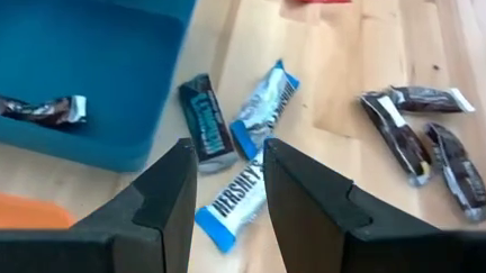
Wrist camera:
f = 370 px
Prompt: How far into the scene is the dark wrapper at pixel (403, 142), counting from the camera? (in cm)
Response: 30.5

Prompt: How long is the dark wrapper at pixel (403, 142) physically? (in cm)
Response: 8.5

